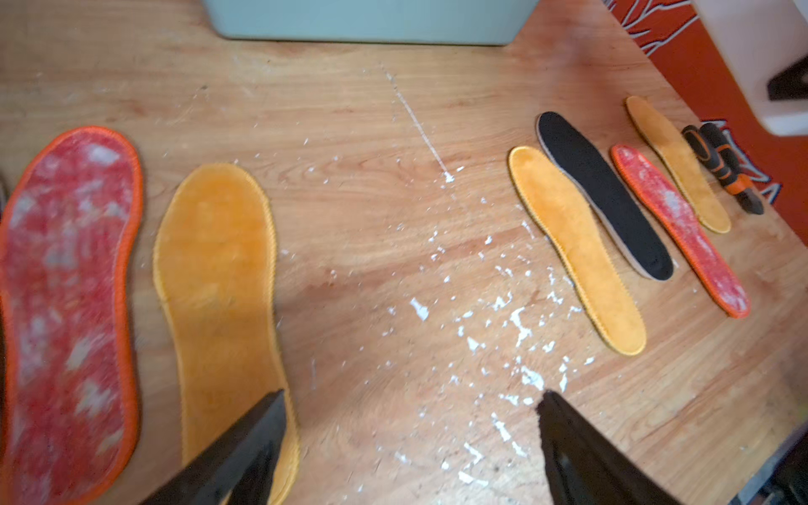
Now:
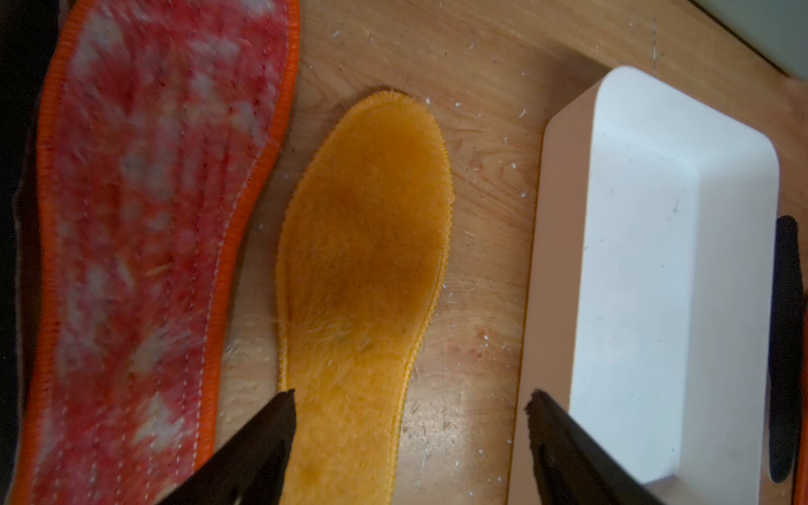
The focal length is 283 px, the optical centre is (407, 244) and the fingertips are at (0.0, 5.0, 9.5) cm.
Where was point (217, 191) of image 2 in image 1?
[104, 251]
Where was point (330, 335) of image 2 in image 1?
[201, 304]
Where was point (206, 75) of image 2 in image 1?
[87, 200]
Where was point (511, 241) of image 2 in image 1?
[328, 209]
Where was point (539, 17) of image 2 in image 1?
[297, 94]
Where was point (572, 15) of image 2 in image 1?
[320, 84]
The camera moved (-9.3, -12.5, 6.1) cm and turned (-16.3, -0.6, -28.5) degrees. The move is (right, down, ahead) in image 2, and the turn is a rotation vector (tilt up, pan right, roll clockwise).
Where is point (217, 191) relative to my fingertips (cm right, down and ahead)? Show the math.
Match in image 1: (104, 251)
Lens distortion: small
Corrected for the turn = (104, 251) rotated by (16.3, 0.6, 28.5) degrees = (133, 9)
Parallax in y = 9 - 191 = -182 px
Pixels from centre = 9 - 244 = -235 px
Depth = (focal length * move down - pixels from centre * move ahead) / parallax = (283 * (-12.5) - (-235) * 6.1) / (-182) = (-3537.5 - (-1433.5)) / (-182) = -2104 / (-182) = 11.6 cm
Right of the camera = (x - centre x) * depth / focal length = (217 - 407) * 11.6 / 283 = -7.8 cm
Down from the camera = (y - centre y) * depth / focal length = (191 - 244) * 11.6 / 283 = -2.2 cm
Offset = (right, down, depth) - fingertips = (-7.8, -2.2, 11.6) - (0.0, 5.0, 9.5) = (-7.8, -7.2, 2.1) cm
If I closed now, would that point be between the fingertips? no
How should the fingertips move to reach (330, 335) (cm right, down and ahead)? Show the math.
Match in image 1: (201, 304)
Lens distortion: small
Corrected for the turn = (201, 304) rotated by (16.3, 0.6, 28.5) degrees = (215, 119)
Parallax in y = 119 - 335 = -216 px
Pixels from centre = 119 - 244 = -125 px
Depth = (focal length * move down - pixels from centre * move ahead) / parallax = (283 * (-12.5) - (-125) * 6.1) / (-216) = (-3537.5 - (-762.5)) / (-216) = -2775 / (-216) = 12.8 cm
Right of the camera: about -3.5 cm
Down from the camera: about 3.9 cm
Offset = (right, down, depth) - fingertips = (-3.5, 3.9, 12.8) - (0.0, 5.0, 9.5) = (-3.5, -1.1, 3.3) cm
If I closed now, would that point be between the fingertips? no
